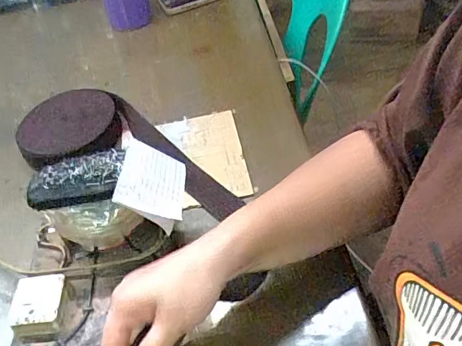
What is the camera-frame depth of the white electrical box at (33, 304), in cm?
39.9
